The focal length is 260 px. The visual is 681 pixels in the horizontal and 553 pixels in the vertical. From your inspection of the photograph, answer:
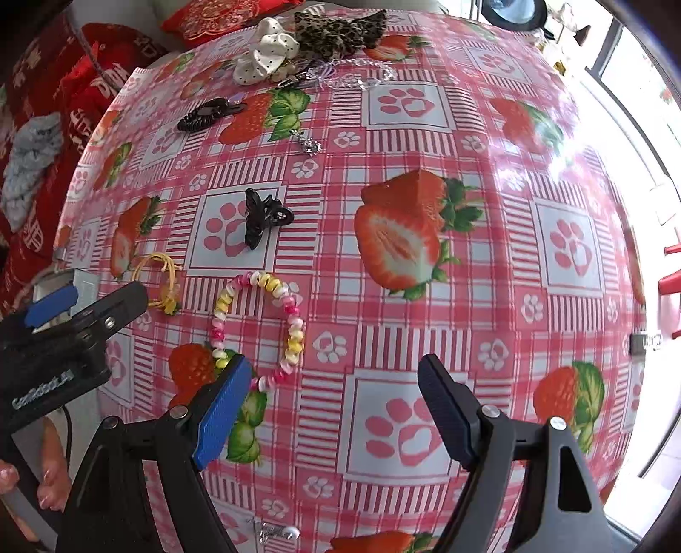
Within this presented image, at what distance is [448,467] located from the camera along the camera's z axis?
0.396 ft

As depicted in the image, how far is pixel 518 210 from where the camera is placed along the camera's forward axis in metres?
0.141

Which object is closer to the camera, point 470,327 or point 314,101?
point 470,327

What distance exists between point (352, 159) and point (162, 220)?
167 mm

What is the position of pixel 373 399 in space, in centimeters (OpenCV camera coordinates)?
(2.2, 6.1, 13.7)

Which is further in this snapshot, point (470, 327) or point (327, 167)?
point (327, 167)

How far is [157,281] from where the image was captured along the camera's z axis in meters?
0.178

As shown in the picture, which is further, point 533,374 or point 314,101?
point 314,101

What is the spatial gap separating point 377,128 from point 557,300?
0.180 m

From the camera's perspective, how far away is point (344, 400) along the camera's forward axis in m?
0.140

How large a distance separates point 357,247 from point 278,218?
0.053m

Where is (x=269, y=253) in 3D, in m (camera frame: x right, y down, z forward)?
(-0.041, -0.024, 0.164)

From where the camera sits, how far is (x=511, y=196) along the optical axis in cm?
14.4

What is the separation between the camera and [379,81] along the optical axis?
181 millimetres

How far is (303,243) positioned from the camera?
0.162 metres

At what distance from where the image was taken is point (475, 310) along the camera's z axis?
0.447 feet

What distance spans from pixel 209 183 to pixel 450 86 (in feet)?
0.767

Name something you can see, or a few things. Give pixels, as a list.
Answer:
- pink-yellow coil bracelet (260, 328)
